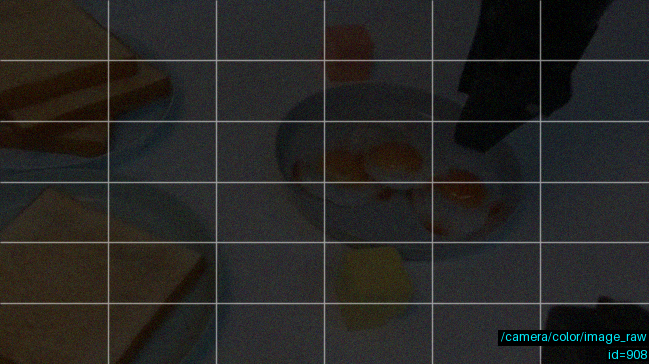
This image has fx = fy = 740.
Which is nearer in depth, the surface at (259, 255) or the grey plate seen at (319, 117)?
The surface at (259, 255).
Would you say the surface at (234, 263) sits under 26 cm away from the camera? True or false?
false
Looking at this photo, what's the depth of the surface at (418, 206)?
Depth: 52.8 cm.
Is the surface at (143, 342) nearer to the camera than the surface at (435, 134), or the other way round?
That would be the surface at (143, 342).
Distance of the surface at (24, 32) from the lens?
Approximately 53.4 cm.
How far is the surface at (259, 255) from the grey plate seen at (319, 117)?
My estimate is 15.4 cm.
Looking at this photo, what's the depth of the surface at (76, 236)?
It's 43.7 cm away.
